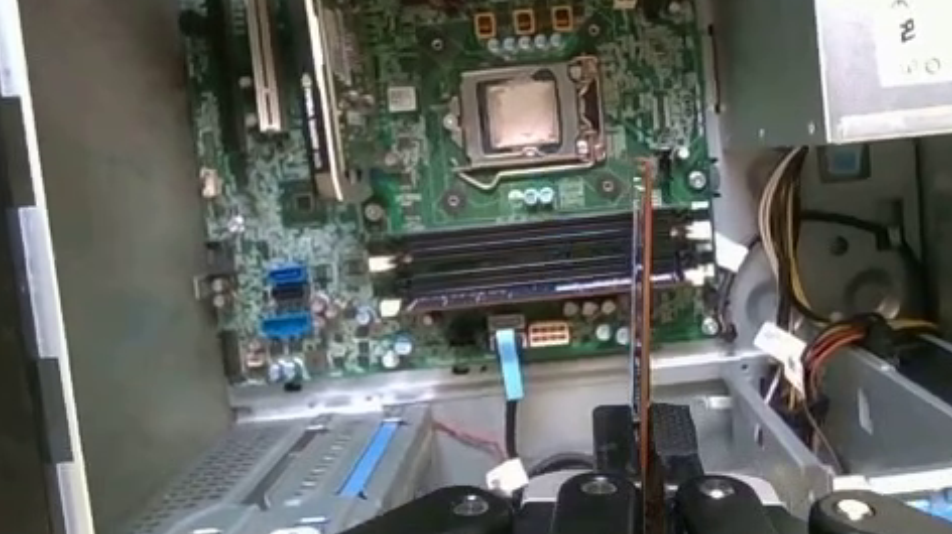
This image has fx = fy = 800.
- What's the range from the camera to the processor socket at [525, 117]? Give it in cm.
- About 38.0 centimeters.
- Would the processor socket at [525, 117] make it through a 3 centimeters-wide passage? Answer yes or no.
- No.
- What would the processor socket at [525, 117] measure tip to tip? Give it in cm.
- About 7.2 centimeters.
